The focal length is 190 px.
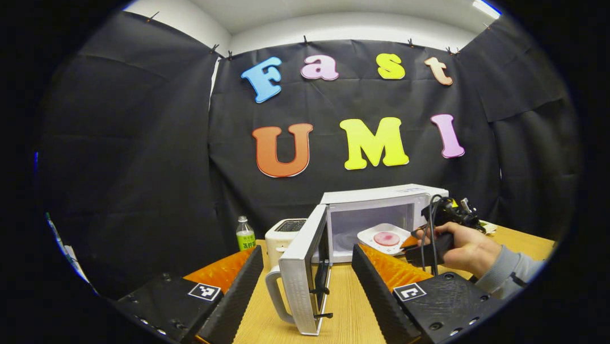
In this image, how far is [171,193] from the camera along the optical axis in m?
0.621

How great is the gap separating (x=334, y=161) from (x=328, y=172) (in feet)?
0.218

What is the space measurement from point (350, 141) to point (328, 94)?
33.2cm

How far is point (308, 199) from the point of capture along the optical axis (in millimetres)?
849

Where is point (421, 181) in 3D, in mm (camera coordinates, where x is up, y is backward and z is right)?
(-58, -785, 589)

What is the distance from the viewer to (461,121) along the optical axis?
2.435 feet

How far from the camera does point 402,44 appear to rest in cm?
83.8

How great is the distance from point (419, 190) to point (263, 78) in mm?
1025

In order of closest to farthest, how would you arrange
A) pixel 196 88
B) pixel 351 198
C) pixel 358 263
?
1. pixel 358 263
2. pixel 351 198
3. pixel 196 88

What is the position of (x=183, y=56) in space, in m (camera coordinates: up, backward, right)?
(0.711, -0.617, -0.676)

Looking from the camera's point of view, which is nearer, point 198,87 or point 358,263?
point 358,263

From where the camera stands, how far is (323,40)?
0.923m

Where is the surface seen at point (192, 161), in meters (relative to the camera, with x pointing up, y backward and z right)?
(0.056, -0.742, -0.534)

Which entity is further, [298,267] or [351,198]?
[351,198]

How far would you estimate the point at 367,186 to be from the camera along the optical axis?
2.761ft

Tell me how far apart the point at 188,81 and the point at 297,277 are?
3.431 ft

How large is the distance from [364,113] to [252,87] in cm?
65.9

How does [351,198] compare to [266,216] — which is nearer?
[351,198]

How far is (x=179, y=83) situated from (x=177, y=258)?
940 millimetres

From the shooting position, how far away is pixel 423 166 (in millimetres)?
790

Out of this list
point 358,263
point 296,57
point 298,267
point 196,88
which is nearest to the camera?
point 358,263

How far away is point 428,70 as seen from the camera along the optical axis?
2.618 ft

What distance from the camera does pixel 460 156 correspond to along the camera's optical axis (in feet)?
2.445
